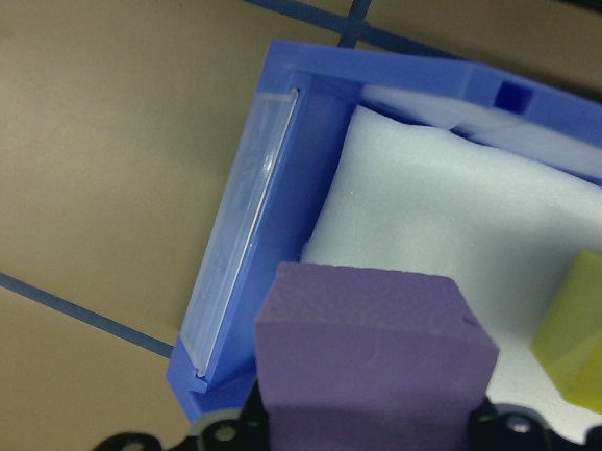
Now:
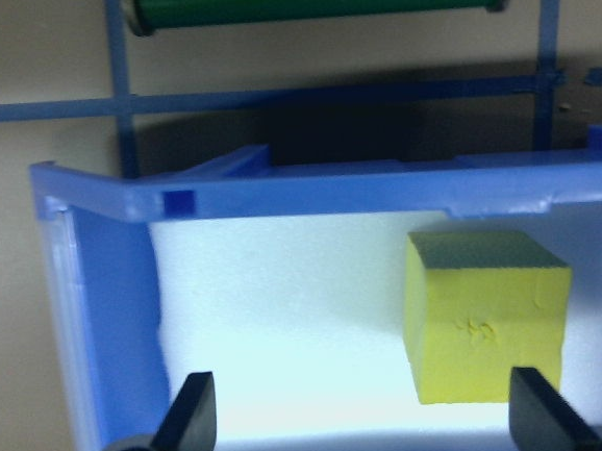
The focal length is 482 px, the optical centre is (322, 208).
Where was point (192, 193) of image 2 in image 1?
[528, 93]
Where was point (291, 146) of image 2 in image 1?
hidden
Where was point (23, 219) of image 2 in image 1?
[211, 93]
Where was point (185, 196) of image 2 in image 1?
[520, 92]
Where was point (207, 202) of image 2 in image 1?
[536, 106]
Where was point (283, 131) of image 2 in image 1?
hidden
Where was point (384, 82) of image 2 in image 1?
out of view
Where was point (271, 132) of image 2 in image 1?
hidden
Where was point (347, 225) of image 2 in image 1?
[527, 215]
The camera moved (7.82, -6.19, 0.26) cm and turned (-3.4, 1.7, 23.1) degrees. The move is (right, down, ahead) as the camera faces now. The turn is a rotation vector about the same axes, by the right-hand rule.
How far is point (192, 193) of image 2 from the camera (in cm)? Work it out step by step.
Match in image 1: (528, 93)
Lens distortion: small
Corrected for the turn = (528, 93) rotated by (3.4, -1.7, -23.1) degrees = (448, -6)
Parallax in x = 448 − 192 = 256 px
Pixels from centre = 448 − 322 = 126 px
Depth = (focal length × move right − pixels from centre × move ahead) / parallax = (482 × 7.82 − 126 × 0.26) / 256 = (3769.24 − 32.76) / 256 = 3736.48 / 256 = 14.6 cm
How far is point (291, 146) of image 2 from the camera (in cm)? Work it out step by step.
Match in image 1: hidden, so can't triangulate
Depth by eye ≈ 28.0 cm
